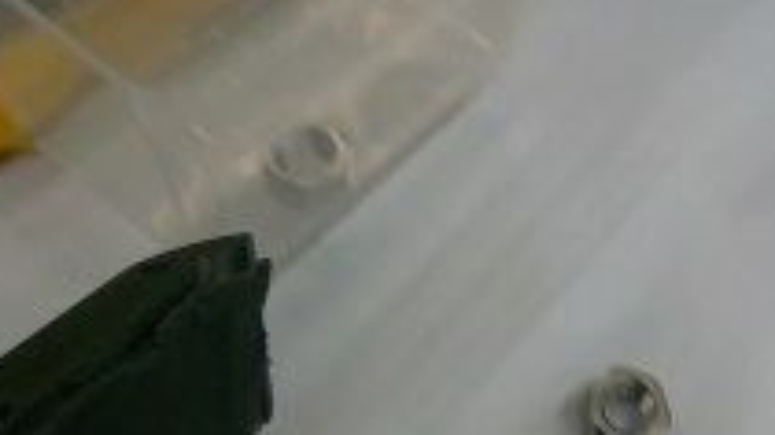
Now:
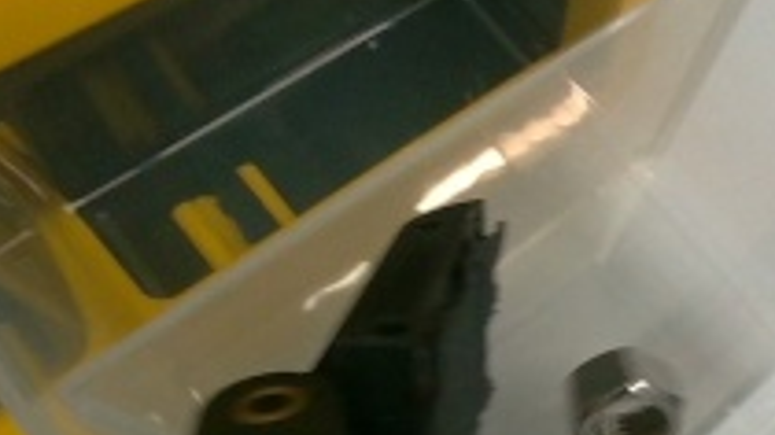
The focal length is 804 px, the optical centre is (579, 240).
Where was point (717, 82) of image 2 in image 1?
out of view
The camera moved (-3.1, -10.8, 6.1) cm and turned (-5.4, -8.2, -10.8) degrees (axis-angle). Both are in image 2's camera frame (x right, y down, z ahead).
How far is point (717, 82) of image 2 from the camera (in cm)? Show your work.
Match in image 1: out of view, so can't triangulate
Estimated depth ≈ 15.4 cm
